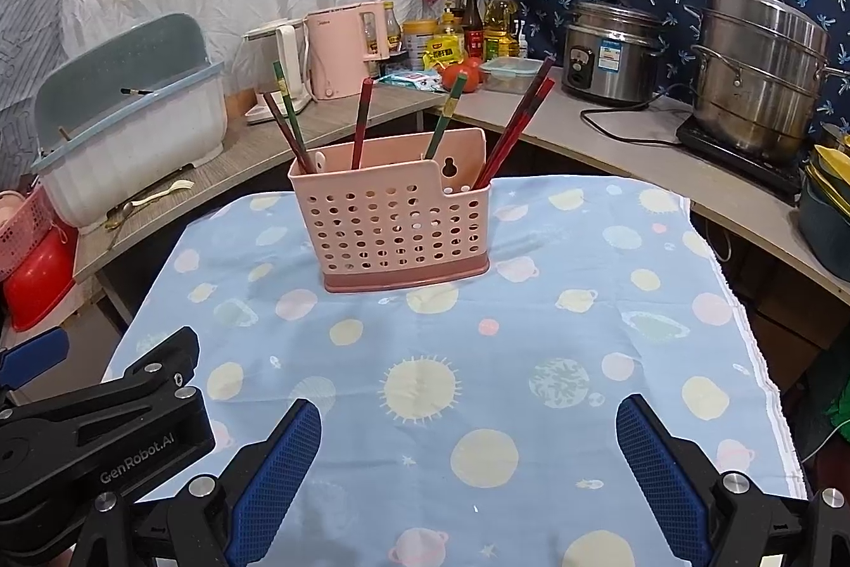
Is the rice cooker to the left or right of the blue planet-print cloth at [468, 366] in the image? Right.
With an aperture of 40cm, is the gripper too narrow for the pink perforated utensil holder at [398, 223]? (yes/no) No.
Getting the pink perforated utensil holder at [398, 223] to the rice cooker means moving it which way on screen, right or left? Right.
